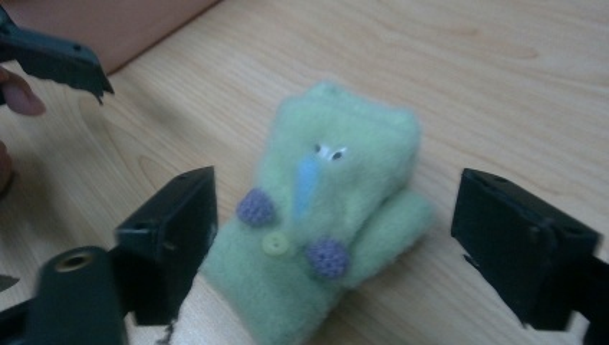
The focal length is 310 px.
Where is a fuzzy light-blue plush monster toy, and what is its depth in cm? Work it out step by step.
Location: (331, 216)
Endpoints: (253, 188), (394, 256)
Size in the image = sqrt((394 - 253)^2 + (256 - 188)^2) = 157 px
True size ≈ 6.6 cm
Distance = focal length * true size / size in the image = 310 * 6.6 / 157 = 13.0 cm
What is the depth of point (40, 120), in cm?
22.9
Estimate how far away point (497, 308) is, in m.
0.138
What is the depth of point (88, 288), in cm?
5.5
